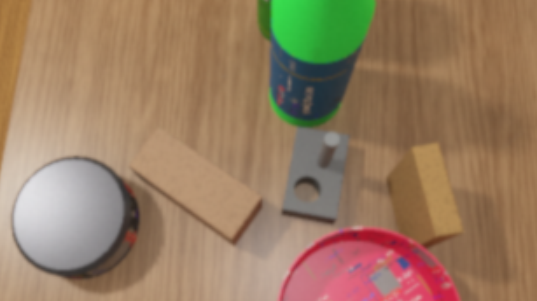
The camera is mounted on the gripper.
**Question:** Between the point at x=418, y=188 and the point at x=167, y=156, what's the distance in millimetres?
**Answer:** 165

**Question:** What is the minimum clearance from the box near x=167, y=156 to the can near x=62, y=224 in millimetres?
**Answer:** 9

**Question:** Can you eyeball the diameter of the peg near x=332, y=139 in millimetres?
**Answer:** 9

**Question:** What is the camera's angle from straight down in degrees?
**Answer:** 19

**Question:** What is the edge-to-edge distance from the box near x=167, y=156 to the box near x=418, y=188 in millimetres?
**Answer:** 92

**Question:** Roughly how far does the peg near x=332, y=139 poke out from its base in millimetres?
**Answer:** 47

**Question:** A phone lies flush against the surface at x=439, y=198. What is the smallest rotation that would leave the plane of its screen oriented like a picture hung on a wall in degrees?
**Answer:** 90

